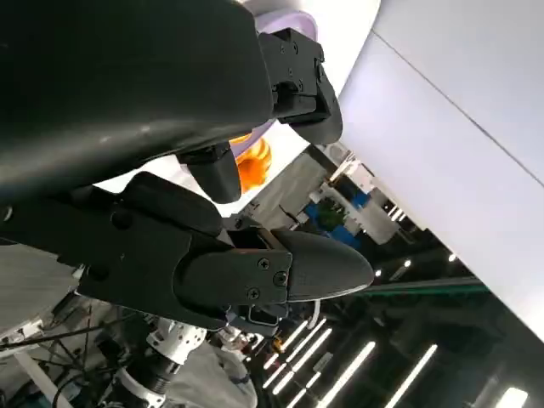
### Is pixel [399, 138] nearer the camera than pixel [359, 15] is? Format: JSON
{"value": false}

### Find the distance between pixel [462, 372] and the camera. (in meters) Format: JSON
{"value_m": 2.77}

### Of pixel [502, 348] and pixel [302, 167], which one is farther from the camera? Format: JSON
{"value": "pixel [302, 167]"}

### How far would I have to move to get from pixel [405, 342] to pixel [461, 115] in a straight line (meters)? Format: JSON
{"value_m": 3.56}

### What distance is pixel [461, 115] from the camera at (meters)? Format: JSON
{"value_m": 0.57}

### Could you estimate how far pixel [405, 342] is from the camera (meters)? Format: JSON
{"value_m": 3.55}

### Can you measure pixel [462, 372] to pixel [359, 15] (meters)? Format: JSON
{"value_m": 3.17}

